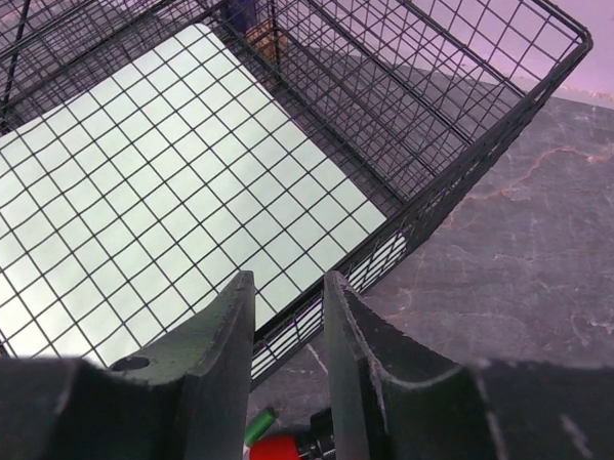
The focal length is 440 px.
The depth of the point at (73, 392) is three centimetres.
Along the camera's viewing axis, the point at (354, 356) is eight centimetres out.
The distance between the camera and the point at (456, 330) comes out to thirty-nine centimetres.
From the lens, the point at (362, 443) is about six centimetres away.
The distance from the point at (354, 356) to the point at (289, 31) is forty-five centimetres.
Seen from the camera, the point at (612, 105) lies at a depth of forty-six centimetres.
From where the picture was taken, the point at (382, 177) is about forty-three centimetres away.
